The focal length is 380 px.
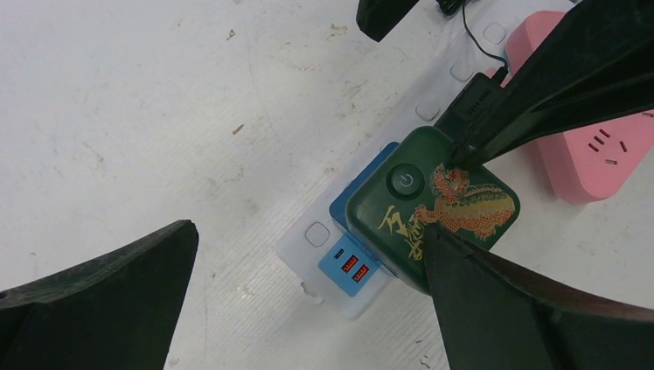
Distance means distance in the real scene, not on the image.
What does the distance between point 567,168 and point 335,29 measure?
0.717 feet

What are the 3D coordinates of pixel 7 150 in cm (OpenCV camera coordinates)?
(-29.1, -3.1, 33.6)

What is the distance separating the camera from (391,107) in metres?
0.322

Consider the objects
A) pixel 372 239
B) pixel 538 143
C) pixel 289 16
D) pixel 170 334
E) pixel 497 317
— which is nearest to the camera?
pixel 497 317

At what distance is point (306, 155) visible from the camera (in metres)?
0.318

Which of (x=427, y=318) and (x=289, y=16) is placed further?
(x=289, y=16)

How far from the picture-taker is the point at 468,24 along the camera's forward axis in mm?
332

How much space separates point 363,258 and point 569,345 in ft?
0.689

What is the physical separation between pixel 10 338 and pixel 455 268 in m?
0.106

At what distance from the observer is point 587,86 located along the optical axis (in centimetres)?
11.1

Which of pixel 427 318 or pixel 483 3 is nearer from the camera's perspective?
pixel 427 318

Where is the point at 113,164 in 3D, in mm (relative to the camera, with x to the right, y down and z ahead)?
(-187, -18, 327)

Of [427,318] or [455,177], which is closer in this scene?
[455,177]

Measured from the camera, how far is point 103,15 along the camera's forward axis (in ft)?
1.177

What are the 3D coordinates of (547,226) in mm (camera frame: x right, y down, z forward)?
(171, 32, 294)

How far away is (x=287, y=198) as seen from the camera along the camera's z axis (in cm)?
31.2

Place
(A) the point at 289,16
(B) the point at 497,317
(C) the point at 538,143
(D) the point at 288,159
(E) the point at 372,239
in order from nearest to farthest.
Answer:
1. (B) the point at 497,317
2. (E) the point at 372,239
3. (C) the point at 538,143
4. (D) the point at 288,159
5. (A) the point at 289,16

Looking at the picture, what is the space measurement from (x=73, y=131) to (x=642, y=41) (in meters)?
0.392

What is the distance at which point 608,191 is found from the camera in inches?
9.56

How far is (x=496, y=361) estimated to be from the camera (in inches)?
3.47

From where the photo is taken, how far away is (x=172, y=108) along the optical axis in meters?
0.334

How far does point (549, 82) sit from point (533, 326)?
66 millimetres

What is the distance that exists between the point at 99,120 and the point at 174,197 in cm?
10.5
